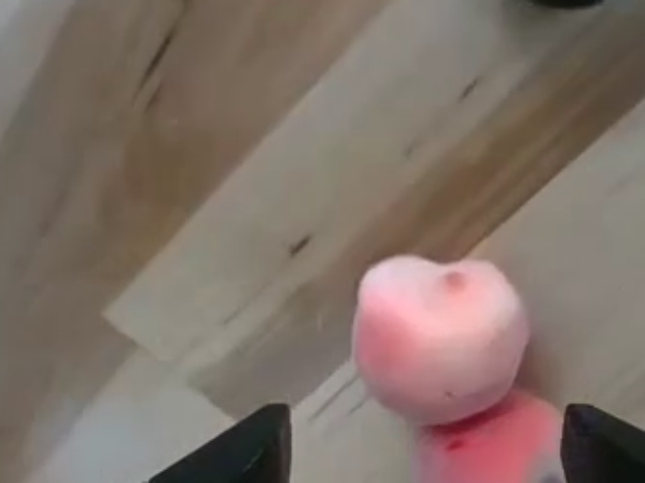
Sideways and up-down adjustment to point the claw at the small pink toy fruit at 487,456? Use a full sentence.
Aiming the tool tip at the small pink toy fruit at 487,456 without moving forward requires 10 mm right and 7 mm down.

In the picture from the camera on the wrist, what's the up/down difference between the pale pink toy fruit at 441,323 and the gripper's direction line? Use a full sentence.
The up/down offset of the pale pink toy fruit at 441,323 from the tool axis, in the gripper's own frame, is 20 mm up.

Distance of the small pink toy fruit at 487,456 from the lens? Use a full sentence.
Relative to the camera, the small pink toy fruit at 487,456 sits at a depth of 117 mm.

